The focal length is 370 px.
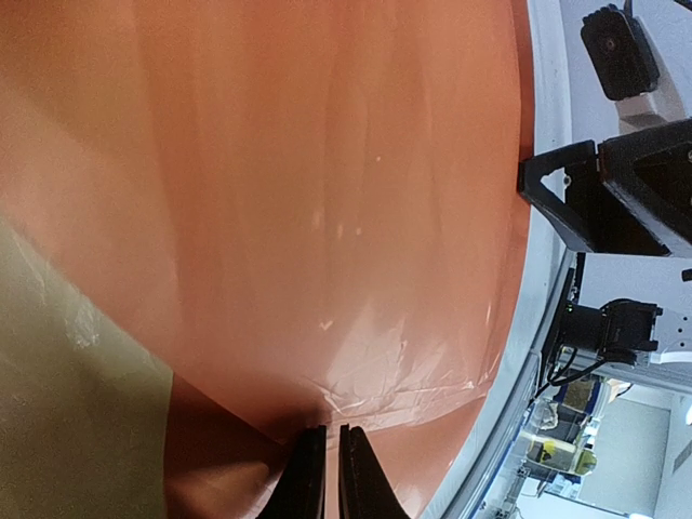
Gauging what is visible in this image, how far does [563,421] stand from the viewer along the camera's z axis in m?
0.876

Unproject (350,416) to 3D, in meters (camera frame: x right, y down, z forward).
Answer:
(0.004, 0.051, 0.108)

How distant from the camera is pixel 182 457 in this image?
6.7cm

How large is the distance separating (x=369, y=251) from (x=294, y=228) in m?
0.028

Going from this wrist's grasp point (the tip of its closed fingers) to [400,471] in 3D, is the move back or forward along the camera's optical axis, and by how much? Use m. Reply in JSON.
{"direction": "forward", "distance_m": 0.051}

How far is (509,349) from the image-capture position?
0.947 feet

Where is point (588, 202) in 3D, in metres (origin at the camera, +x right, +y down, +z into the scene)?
(0.142, -0.028, 0.173)

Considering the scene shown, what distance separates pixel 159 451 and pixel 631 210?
0.176 meters

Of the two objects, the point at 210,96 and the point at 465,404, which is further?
the point at 465,404

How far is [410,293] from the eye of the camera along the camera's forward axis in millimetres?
122

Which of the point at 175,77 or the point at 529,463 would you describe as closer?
the point at 175,77

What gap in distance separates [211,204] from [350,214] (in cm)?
3.9

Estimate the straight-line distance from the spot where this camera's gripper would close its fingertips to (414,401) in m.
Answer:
0.056

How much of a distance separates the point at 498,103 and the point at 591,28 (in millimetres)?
95

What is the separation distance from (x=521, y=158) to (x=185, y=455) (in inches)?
7.84

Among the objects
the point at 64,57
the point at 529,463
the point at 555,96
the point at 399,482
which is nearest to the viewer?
the point at 64,57

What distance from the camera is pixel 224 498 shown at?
0.250 feet

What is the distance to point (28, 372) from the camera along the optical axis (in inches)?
1.64

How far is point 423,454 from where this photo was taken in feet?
0.524

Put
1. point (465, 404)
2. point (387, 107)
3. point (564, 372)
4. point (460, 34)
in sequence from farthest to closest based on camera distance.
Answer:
point (564, 372) > point (465, 404) > point (460, 34) > point (387, 107)

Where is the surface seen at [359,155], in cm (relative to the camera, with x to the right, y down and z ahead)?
(0.6, -2.5, 9.3)

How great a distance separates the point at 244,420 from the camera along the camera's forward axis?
7.8 centimetres

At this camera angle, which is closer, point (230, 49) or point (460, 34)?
point (230, 49)

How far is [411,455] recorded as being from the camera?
0.489 feet

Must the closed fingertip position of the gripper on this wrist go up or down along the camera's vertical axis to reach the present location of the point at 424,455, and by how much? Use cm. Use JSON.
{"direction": "down", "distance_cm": 4.9}

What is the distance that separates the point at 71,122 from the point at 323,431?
88mm

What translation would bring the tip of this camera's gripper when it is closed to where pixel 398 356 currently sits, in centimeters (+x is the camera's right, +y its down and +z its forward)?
(2.1, -1.6, 2.9)
